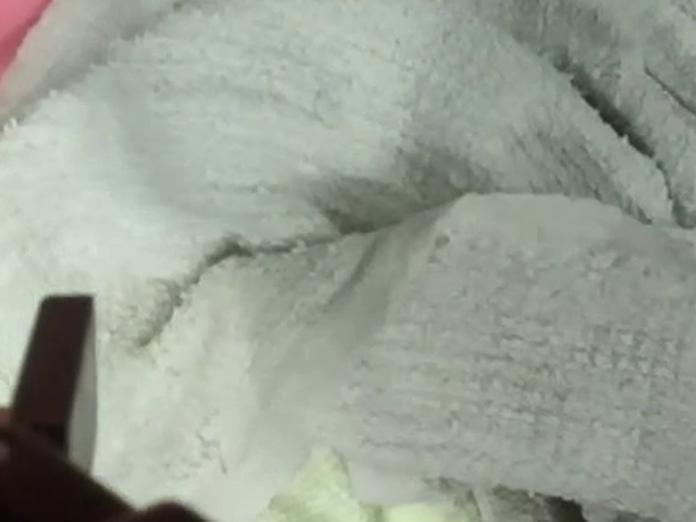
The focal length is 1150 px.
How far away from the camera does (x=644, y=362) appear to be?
22.1cm

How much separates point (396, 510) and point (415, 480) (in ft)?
0.057

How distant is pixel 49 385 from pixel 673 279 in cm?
13.2

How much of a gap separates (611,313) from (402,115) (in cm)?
5.2

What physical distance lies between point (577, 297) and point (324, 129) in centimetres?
5.5

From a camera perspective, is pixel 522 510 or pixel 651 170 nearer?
pixel 651 170

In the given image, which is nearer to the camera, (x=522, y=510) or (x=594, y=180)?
(x=594, y=180)

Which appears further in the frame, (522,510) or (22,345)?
(522,510)

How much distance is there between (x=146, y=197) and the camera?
21.6 centimetres

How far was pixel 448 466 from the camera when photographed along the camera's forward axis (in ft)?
0.738

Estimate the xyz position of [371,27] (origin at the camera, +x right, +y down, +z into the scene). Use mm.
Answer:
(4, -44, 216)

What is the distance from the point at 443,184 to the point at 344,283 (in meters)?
0.027

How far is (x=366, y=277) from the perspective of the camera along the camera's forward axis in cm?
21.5

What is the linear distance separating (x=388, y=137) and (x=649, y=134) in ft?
0.177

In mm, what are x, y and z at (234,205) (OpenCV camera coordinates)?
(-21, -11, 216)

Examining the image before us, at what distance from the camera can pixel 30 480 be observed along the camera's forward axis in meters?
0.110

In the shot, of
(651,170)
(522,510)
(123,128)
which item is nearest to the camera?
(123,128)

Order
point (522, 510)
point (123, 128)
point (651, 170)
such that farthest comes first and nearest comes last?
point (522, 510)
point (651, 170)
point (123, 128)

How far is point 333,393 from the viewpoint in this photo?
221 millimetres

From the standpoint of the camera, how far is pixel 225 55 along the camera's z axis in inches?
8.19

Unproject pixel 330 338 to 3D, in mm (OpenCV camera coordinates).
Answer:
(-4, 14, 218)

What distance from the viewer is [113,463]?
0.239m

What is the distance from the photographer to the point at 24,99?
0.217 metres
